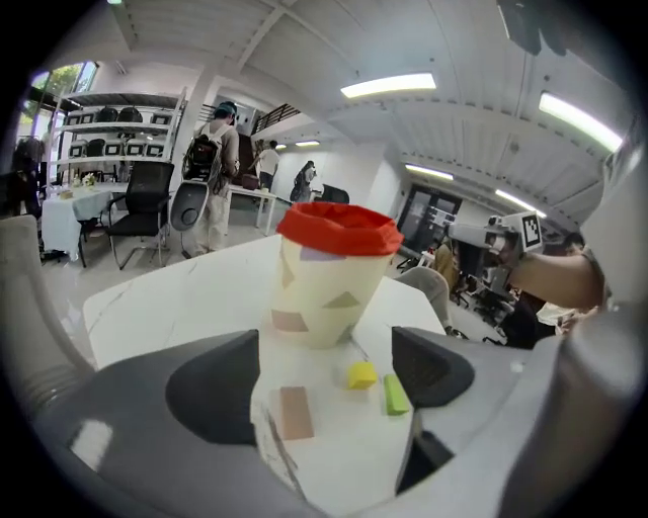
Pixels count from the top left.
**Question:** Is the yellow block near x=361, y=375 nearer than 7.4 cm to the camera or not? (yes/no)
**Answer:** no

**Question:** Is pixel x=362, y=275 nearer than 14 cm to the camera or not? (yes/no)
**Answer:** no

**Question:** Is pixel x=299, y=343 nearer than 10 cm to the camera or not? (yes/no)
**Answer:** no

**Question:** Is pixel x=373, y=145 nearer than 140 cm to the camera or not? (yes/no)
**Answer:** no

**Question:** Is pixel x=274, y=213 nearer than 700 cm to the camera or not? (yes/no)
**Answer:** yes

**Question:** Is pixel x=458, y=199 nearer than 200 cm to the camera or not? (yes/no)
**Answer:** no

